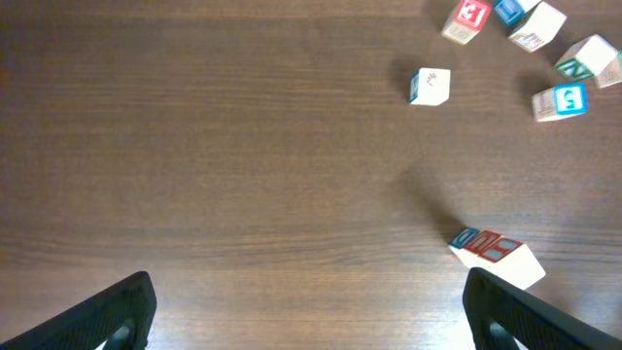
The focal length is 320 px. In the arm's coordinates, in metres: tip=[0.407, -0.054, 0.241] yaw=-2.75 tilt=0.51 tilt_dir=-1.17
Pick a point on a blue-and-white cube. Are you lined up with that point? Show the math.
Blue-and-white cube: pixel (560, 103)
Where the gripper would land: (312, 218)
Error right in the picture ~ 0.252 m
Error up in the picture ~ 0.122 m
Picture right, in the arm's axes = (cos(yaw), sin(yaw)) = (cos(-2.75), sin(-2.75)) = (-0.924, -0.382)
Picture up, in the arm's axes = (-sin(yaw), cos(yaw)) = (0.382, -0.924)
Move = error right * picture right + error up * picture up = 0.252 * (-0.924, -0.382) + 0.122 * (0.382, -0.924) = (-0.186, -0.209) m
New position = tip + move = (0.407, -0.054) + (-0.186, -0.209) = (0.221, -0.263) m
Length of the move = sqrt((-0.186)**2 + (-0.209)**2) = 0.280 m
Lined up (within 0.02 m)? 0.280 >= 0.02, so no
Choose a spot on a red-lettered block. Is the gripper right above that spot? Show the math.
Red-lettered block: pixel (469, 15)
Where the gripper would land: (312, 218)
Error right in the picture ~ 0.160 m
Error up in the picture ~ 0.212 m
Picture right, in the arm's axes = (cos(yaw), sin(yaw)) = (cos(-2.75), sin(-2.75)) = (-0.924, -0.382)
Picture up, in the arm's axes = (-sin(yaw), cos(yaw)) = (0.382, -0.924)
Move = error right * picture right + error up * picture up = 0.160 * (-0.924, -0.382) + 0.212 * (0.382, -0.924) = (-0.067, -0.257) m
New position = tip + move = (0.407, -0.054) + (-0.067, -0.257) = (0.340, -0.311) m
Length of the move = sqrt((-0.067)**2 + (-0.257)**2) = 0.266 m
Lined up (within 0.02 m)? 0.266 >= 0.02, so no
